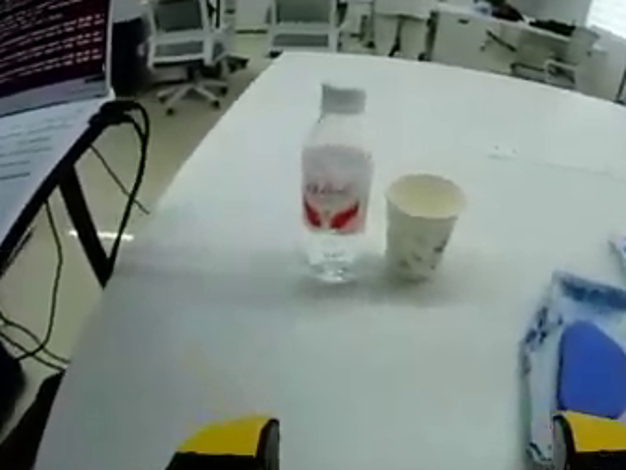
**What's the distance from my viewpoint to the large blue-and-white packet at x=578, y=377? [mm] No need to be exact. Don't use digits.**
Two hundred fifty-two millimetres.

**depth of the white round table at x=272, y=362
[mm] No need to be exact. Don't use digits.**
Two hundred ninety-eight millimetres.

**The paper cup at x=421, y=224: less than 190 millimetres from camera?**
No.

